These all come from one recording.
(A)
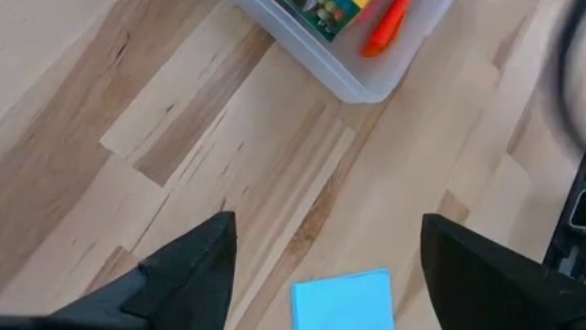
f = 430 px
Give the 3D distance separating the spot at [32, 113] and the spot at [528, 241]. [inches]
15.6 inches
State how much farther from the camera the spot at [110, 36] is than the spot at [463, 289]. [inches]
6.4 inches
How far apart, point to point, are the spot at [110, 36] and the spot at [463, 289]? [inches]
9.3 inches
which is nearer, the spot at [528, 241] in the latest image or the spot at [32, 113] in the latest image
The spot at [32, 113] in the latest image
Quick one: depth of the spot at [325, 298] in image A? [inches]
11.5 inches
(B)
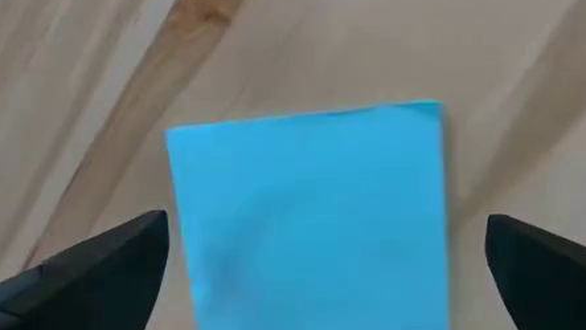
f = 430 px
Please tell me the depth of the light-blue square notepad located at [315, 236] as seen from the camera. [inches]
5.1 inches
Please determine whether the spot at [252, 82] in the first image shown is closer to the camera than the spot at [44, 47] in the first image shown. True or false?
False
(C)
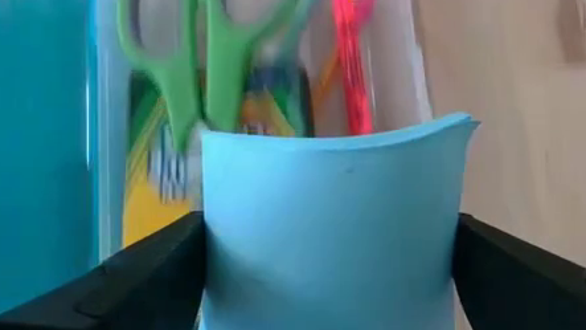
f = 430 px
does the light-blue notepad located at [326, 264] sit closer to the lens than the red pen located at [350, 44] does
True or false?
True
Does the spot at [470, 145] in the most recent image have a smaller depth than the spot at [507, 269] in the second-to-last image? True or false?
False
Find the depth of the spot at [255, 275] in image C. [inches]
3.4 inches
